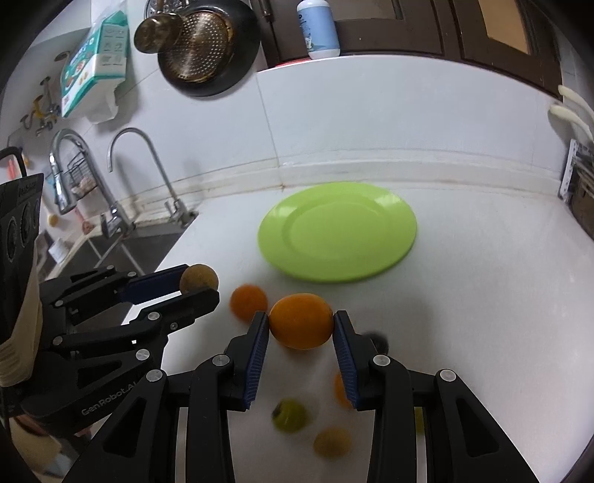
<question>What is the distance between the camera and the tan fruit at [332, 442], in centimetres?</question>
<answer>Looks like 11.6 cm.</answer>
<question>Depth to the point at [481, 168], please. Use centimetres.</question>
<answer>I'd estimate 31.9 cm.</answer>
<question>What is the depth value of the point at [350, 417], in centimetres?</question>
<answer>Looks like 14.2 cm.</answer>
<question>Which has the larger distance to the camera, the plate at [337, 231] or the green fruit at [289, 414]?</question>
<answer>The plate, it's more distant.</answer>
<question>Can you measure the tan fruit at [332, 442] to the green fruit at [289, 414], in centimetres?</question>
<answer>3.7 cm</answer>
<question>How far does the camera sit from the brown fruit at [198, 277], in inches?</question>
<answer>About 5.6 in from the camera.</answer>
